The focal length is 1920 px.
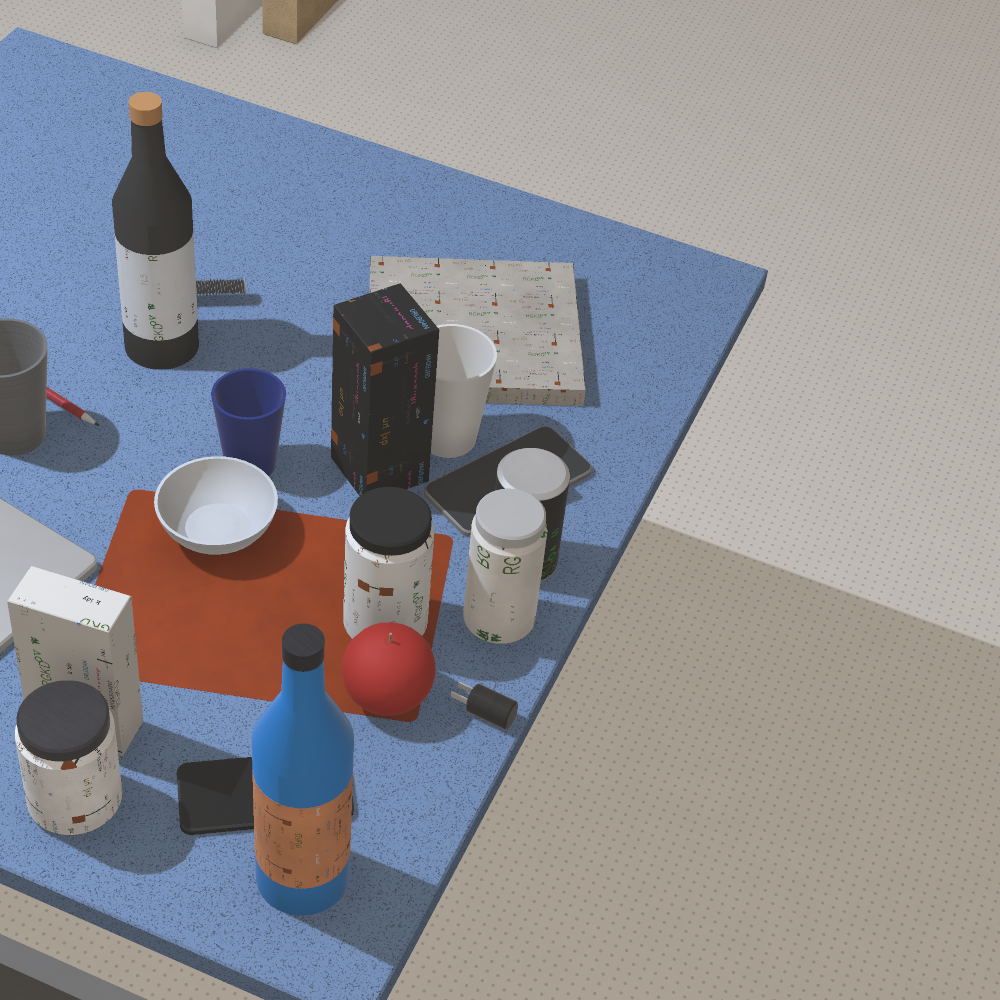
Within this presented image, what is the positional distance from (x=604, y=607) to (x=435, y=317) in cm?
106.3

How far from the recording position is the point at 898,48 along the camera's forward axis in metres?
4.154

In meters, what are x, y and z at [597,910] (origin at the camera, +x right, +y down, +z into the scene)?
(0.133, 0.558, 2.615)

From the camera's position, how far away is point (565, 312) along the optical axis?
6.688 feet

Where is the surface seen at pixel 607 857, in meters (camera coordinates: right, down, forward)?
(0.149, 0.497, 2.675)

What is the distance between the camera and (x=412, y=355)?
5.727 ft

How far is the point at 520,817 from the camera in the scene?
8.891 ft

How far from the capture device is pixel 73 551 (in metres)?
1.772

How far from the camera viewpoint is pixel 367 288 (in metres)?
2.078

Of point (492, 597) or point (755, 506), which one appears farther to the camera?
point (755, 506)

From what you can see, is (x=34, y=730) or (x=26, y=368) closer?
(x=34, y=730)

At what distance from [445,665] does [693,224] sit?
2.103 m

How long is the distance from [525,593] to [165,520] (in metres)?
0.351

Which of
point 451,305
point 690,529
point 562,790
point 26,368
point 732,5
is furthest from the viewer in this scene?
point 732,5

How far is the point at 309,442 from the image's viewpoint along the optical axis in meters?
1.909

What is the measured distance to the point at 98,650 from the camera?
153.5 centimetres

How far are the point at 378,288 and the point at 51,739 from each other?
716 millimetres
